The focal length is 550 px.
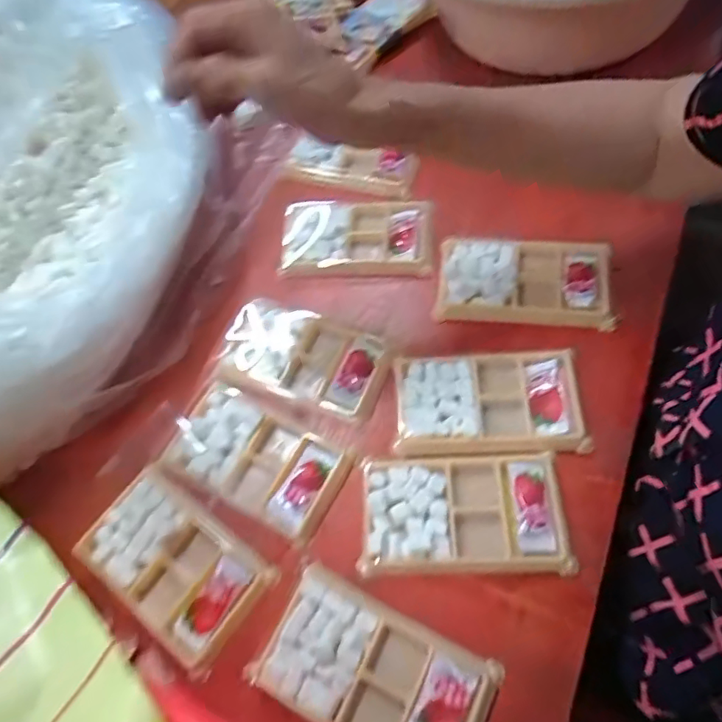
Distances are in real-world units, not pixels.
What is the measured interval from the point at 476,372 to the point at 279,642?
22.6 cm

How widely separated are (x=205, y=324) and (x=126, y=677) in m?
0.292

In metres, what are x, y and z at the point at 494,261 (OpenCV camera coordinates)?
(0.111, -0.082, 0.453)

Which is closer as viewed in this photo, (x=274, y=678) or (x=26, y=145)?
(x=274, y=678)

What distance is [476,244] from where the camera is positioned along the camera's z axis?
18.19 inches

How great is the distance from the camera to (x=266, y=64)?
300 millimetres

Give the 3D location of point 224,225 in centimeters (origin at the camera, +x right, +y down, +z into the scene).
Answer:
(-12.7, -12.6, 50.7)

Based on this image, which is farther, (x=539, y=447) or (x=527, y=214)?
(x=527, y=214)

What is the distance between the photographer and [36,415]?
0.401 metres

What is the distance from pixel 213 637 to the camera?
1.158ft

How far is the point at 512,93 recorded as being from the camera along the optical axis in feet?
1.117

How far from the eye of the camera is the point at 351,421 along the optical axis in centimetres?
40.6

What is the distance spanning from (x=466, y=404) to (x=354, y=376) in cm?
8.8

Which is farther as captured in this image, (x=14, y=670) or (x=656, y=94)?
(x=656, y=94)

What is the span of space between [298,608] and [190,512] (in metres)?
0.103

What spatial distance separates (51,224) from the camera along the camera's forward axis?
20.49 inches

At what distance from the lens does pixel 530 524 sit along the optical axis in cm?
35.1

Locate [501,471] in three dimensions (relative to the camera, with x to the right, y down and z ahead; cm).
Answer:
(9.6, 7.6, 37.5)

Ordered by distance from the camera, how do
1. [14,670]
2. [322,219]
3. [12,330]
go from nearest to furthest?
[14,670], [12,330], [322,219]

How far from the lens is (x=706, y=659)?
0.342 metres

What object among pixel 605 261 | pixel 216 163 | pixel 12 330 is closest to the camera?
pixel 12 330

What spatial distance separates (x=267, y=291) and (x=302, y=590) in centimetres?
25.9

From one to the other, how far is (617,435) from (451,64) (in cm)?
50.4
